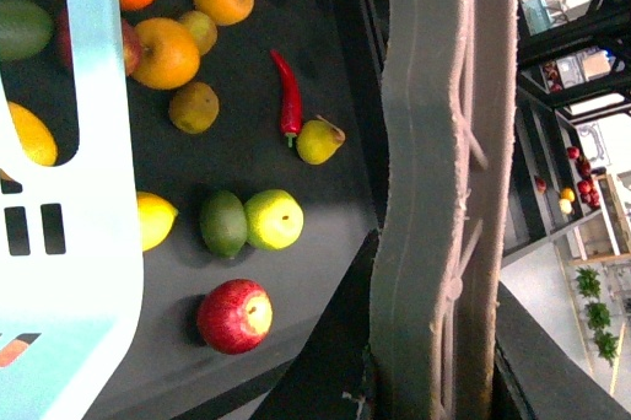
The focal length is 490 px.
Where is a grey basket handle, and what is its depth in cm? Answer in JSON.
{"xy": [96, 74], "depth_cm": 21.6}
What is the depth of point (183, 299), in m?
0.54
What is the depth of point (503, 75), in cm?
6.7
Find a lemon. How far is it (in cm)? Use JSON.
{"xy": [154, 220], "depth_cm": 47.1}
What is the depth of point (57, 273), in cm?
23.1
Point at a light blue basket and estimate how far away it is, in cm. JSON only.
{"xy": [98, 175], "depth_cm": 22.6}
